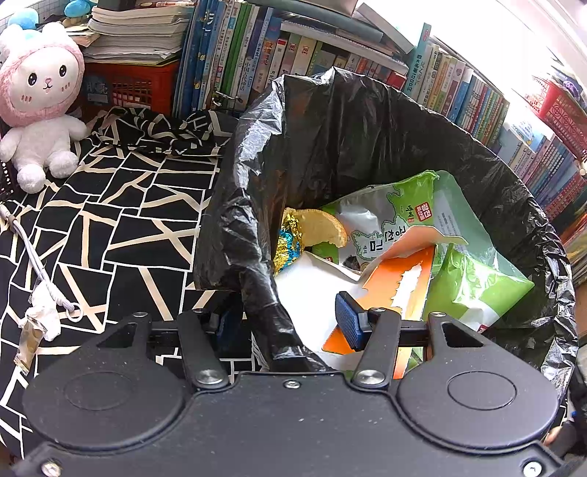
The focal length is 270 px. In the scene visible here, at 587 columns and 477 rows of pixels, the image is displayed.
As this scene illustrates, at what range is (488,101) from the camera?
1.161ft

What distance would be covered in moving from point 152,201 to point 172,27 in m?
0.27

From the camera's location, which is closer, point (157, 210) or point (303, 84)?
point (303, 84)

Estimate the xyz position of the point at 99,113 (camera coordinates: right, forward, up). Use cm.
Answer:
(-38.5, 41.4, 23.6)

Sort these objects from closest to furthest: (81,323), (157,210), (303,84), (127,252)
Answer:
(303,84), (81,323), (127,252), (157,210)

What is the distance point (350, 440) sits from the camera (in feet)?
0.14

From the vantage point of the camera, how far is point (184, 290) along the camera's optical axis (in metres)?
0.29

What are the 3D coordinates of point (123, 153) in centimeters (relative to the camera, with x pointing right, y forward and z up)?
(-28.2, 38.7, 13.0)

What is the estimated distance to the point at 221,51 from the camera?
35.4cm

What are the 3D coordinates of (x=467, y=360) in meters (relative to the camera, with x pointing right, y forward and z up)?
(0.050, 0.059, -0.037)

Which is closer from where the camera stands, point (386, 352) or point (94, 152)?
point (386, 352)

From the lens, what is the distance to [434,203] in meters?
0.25

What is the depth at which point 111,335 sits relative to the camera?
72mm

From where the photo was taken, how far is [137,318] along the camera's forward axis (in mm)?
82

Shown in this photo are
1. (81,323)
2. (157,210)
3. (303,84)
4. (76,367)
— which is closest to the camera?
(76,367)

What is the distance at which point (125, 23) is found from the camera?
0.28 metres

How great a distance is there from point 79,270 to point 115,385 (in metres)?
0.30

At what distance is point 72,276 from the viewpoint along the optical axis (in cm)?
25.0

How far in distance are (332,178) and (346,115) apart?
0.07m

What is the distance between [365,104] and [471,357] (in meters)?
0.24

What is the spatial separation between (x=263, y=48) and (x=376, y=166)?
264 millimetres

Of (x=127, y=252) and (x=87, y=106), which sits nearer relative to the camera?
(x=127, y=252)

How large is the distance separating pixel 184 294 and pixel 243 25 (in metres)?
0.39
